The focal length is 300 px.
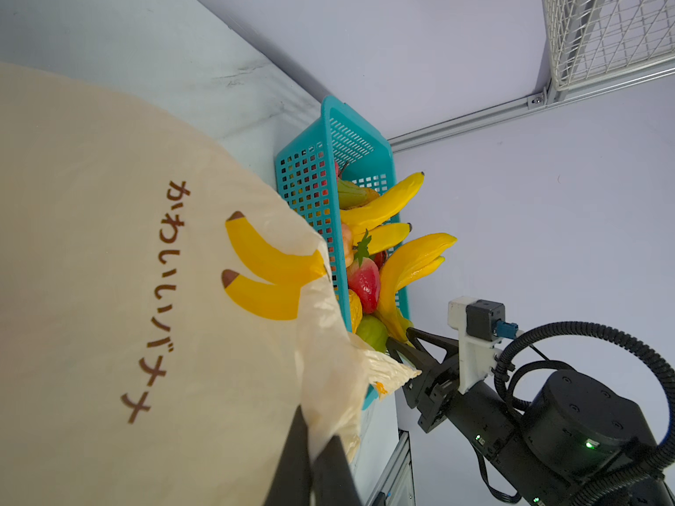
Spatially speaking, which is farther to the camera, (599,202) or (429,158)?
(429,158)

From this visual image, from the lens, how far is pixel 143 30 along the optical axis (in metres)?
0.257

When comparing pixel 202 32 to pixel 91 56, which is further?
pixel 202 32

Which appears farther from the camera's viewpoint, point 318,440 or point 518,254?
point 518,254

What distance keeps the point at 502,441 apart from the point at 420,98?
575 millimetres

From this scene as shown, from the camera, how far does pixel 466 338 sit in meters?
0.316

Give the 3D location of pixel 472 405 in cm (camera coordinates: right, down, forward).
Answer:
(13.8, 14.8, 31.9)

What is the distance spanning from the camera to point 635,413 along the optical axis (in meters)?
0.257

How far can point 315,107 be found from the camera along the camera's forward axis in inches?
20.77

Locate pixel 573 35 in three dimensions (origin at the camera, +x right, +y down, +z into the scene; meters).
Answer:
(0.340, -0.295, 0.458)

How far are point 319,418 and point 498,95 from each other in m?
0.759

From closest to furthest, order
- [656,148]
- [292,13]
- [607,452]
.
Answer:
1. [607,452]
2. [292,13]
3. [656,148]

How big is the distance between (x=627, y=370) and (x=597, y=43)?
561 mm

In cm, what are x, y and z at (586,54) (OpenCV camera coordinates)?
(42.6, -32.0, 54.6)

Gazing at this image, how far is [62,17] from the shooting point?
203mm

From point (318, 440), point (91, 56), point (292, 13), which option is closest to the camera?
point (318, 440)

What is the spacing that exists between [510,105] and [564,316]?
443 millimetres

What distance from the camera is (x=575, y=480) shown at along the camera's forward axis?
26.6 centimetres

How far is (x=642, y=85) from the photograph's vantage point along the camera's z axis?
615 mm

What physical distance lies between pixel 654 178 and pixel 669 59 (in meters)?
0.195

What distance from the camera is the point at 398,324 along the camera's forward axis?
0.419 meters

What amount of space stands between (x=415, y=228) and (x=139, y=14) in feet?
2.254

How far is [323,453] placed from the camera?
7.2cm
